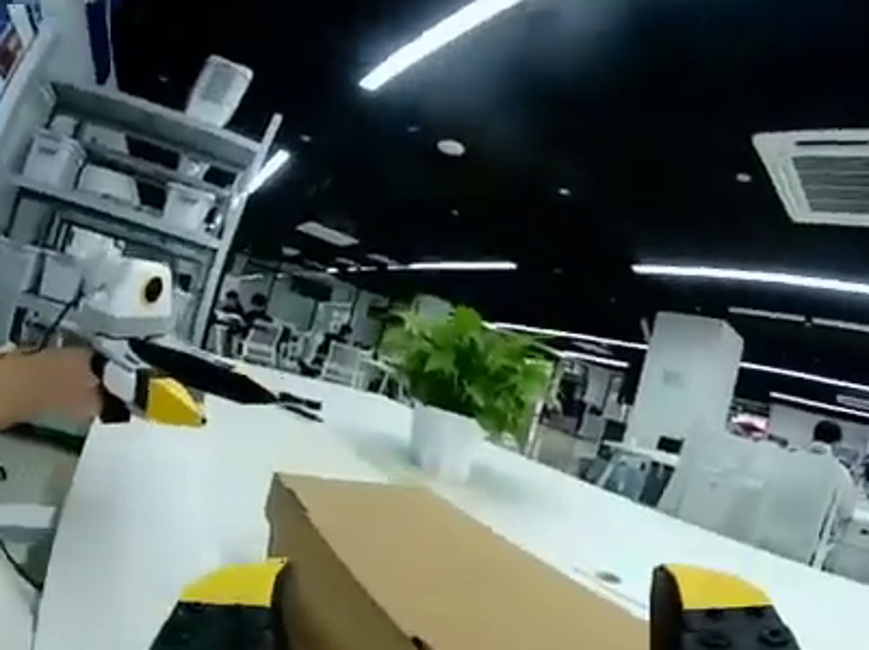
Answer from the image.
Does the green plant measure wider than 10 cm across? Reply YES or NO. YES
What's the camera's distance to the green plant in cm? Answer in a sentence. Along the camera's viewing axis, the green plant is 87.2 cm out.
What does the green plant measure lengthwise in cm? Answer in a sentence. Measured end to end, the green plant is approximately 34.7 cm.
